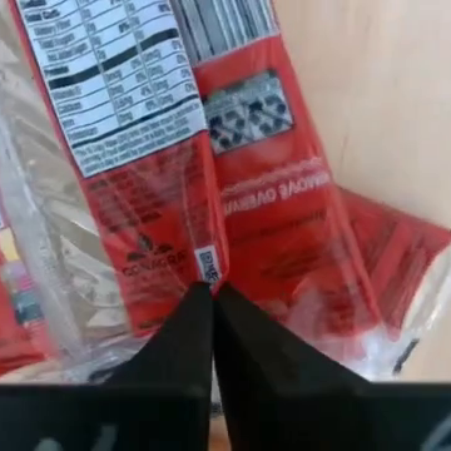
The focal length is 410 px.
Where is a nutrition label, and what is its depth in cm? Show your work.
Position in the image: (110, 57)
Edge pixels: (48, 90), (182, 45)
Size in pixels = sqrt((182 - 48)**2 + (90 - 45)**2) = 141 px
Real size ~ 3.9 cm
Depth = focal length * real size / size in pixels = 410 * 3.9 / 141 = 11.3 cm
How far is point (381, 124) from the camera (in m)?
0.15
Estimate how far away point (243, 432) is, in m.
0.07
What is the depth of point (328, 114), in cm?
14.7
